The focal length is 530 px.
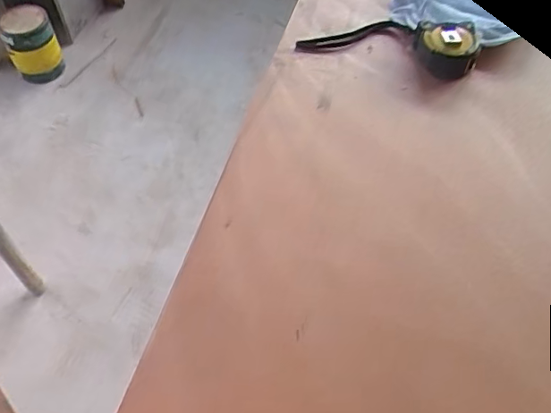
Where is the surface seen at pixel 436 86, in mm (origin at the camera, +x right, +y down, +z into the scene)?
(190, -142, 622)

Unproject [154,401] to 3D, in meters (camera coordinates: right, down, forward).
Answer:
(-0.096, 0.154, 0.416)

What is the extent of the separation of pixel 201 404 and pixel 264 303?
0.316 feet

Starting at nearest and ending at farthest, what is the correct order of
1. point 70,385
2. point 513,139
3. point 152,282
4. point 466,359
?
point 466,359, point 513,139, point 70,385, point 152,282

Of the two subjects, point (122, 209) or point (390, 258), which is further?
point (122, 209)

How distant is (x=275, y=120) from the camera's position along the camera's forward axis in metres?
0.572

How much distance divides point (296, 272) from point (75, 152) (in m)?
1.532

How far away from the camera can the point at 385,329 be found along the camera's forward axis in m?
0.451

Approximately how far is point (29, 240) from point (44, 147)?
39.2 cm

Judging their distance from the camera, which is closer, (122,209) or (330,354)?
(330,354)

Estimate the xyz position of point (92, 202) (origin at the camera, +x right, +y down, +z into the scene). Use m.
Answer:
(-0.579, -0.013, 1.671)

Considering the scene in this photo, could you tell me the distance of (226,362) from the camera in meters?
0.437

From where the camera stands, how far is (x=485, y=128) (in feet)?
1.895

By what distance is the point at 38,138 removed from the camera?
1.832 m

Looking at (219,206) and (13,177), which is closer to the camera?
(219,206)

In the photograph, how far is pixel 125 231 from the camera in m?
1.577

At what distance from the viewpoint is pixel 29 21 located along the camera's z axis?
6.270ft

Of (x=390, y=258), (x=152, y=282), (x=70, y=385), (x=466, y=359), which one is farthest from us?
(x=152, y=282)

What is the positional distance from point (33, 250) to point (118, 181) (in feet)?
1.119

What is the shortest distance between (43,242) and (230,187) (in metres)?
1.256

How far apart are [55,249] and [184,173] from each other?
1.521 feet

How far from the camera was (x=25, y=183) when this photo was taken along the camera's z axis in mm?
1683

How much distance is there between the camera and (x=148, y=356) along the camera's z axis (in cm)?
43.6
